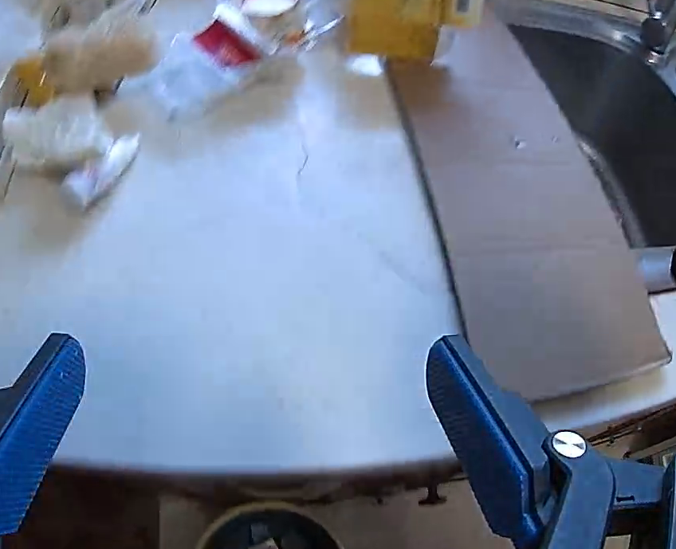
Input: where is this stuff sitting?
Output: on a pale countertop by a sink
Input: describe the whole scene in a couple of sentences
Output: A pale countertop is mostly clear in the middle, with blurry bags, wrappers and a yellow box toward the back. A flat brown sheet lies on the right next to a dark sink, and a round bin-like container sits below the front edge. Two blue gripper fingers reach in from the bottom corners.
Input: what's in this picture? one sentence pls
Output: A gripper with two blue-padded fingers is over a pale counter with a flat brown sheet beside a sink and a clutter of packaging at the back.
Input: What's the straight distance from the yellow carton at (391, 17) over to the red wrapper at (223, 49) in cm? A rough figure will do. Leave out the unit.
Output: 15
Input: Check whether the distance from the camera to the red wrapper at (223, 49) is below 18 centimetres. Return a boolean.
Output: false
